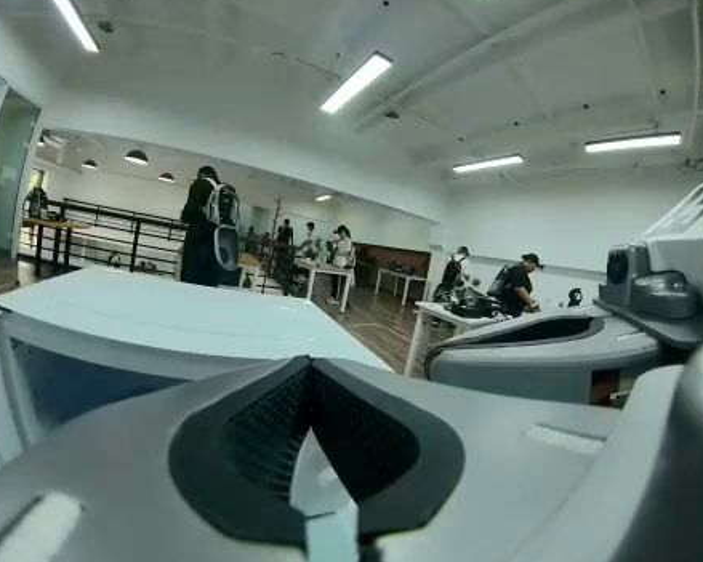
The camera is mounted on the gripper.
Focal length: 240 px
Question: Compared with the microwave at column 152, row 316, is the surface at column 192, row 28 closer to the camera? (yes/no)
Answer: No.

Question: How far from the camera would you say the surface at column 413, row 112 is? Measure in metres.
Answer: 2.994

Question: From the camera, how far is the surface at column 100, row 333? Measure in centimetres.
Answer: 14.1

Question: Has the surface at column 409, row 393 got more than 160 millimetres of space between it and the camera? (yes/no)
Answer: No.

